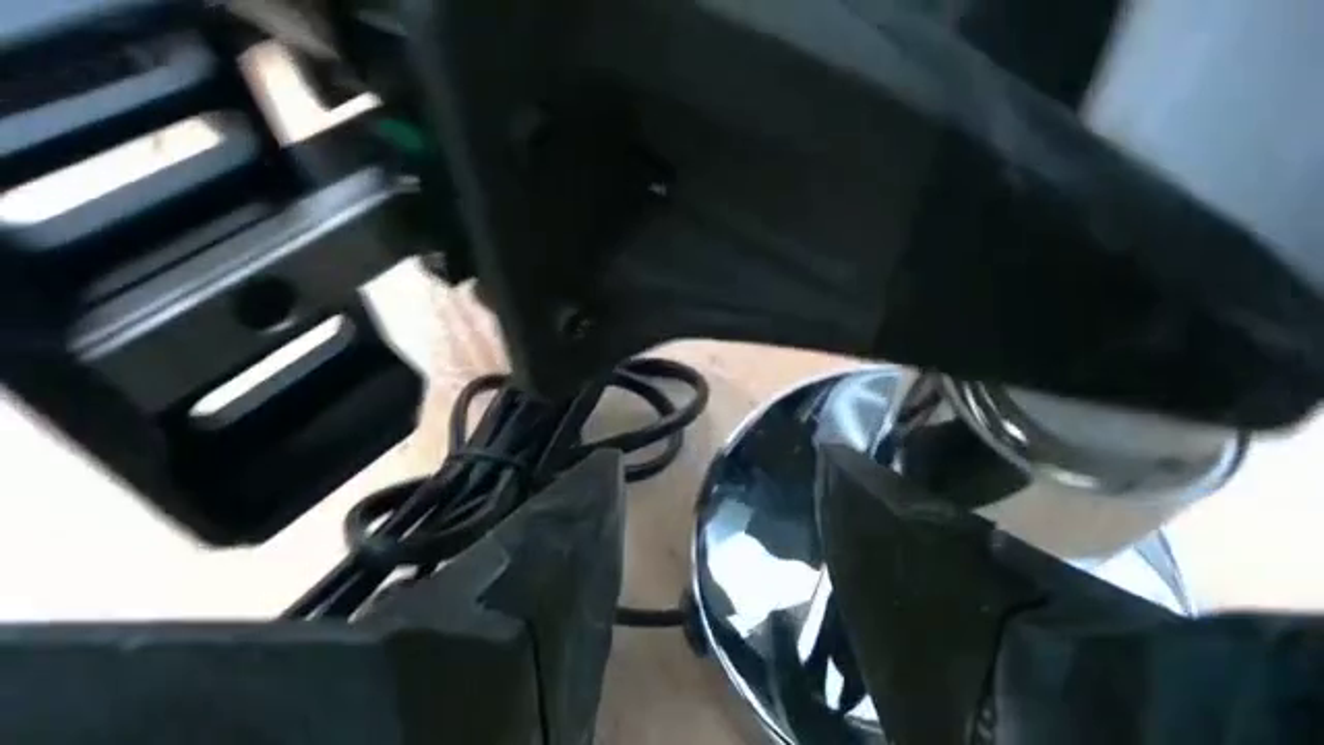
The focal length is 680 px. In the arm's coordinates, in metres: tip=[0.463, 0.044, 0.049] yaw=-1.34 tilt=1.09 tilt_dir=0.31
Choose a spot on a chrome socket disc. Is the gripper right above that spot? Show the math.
Chrome socket disc: pixel (756, 549)
Going straight down, the gripper lands at: (726, 489)
Error right in the picture ≈ 0.005 m
Error up in the picture ≈ 0.015 m (measured parallel to the ground, though from here the point appears below the landing spot)
Picture right, in the arm's axes = (cos(yaw), sin(yaw)) = (cos(-1.34), sin(-1.34)) = (0.229, -0.973)
Picture up, in the arm's axes = (-sin(yaw), cos(yaw)) = (0.973, 0.229)
Move = error right * picture right + error up * picture up = 0.005 * (0.229, -0.973) + 0.015 * (0.973, 0.229) = (0.016, -0.001) m
New position = tip + move = (0.463, 0.044) + (0.016, -0.001) = (0.479, 0.043) m
Distance to move = sqrt(0.016^2 + (-0.001)^2) = 0.016 m
Lined up (within 0.02 m)? 0.016 < 0.02, so yes
